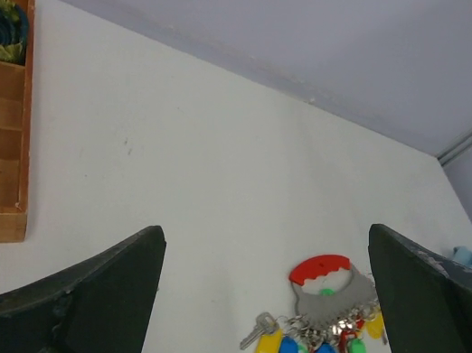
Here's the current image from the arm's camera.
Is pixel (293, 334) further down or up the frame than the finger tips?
down

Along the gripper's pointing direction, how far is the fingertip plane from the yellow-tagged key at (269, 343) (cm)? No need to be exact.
3 cm

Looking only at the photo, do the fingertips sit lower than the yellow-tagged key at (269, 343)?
no

